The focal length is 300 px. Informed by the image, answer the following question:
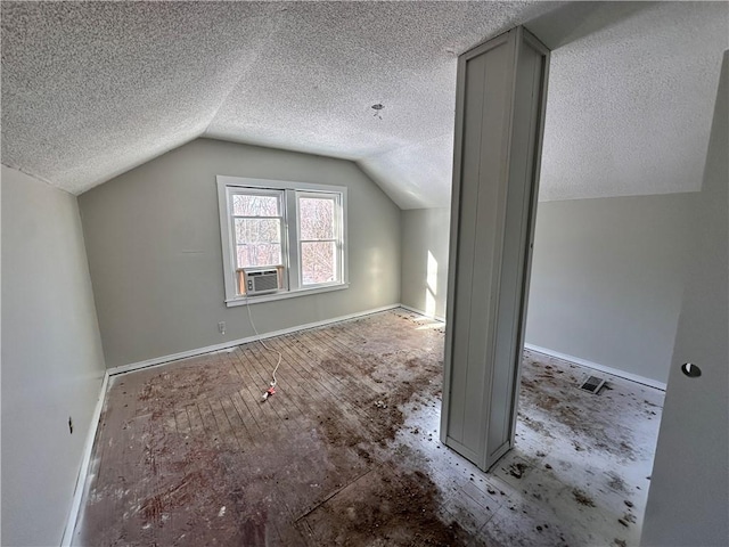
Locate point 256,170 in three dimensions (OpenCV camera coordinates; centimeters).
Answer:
(-129, -124, 360)

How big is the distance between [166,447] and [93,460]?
0.40 metres

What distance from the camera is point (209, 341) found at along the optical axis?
138 inches

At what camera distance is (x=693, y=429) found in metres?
1.04

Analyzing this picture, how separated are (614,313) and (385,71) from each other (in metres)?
2.99

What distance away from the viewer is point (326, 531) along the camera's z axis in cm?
147

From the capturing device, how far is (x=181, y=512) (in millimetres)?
1581

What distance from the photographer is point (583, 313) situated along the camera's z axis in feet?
10.1

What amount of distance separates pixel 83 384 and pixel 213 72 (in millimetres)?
2231

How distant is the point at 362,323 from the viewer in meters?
4.55

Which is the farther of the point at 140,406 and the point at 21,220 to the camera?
the point at 140,406

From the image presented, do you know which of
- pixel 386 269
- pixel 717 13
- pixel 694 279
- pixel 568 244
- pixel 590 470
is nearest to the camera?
pixel 694 279

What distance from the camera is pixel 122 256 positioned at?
9.57 ft

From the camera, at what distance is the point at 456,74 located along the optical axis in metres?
1.80

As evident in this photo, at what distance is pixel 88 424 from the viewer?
6.78ft

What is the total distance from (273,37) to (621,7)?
1.55 metres

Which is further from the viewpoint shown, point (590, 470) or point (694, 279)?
point (590, 470)

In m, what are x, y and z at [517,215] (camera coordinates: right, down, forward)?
(0.84, -0.32, 1.65)

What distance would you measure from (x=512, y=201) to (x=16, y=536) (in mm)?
2406

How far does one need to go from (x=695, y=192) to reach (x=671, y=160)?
1.54ft

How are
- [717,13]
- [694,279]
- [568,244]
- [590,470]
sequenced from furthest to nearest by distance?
[568,244], [590,470], [717,13], [694,279]

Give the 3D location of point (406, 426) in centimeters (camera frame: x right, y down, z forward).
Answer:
(31, 114, 223)

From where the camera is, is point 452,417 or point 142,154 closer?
point 452,417
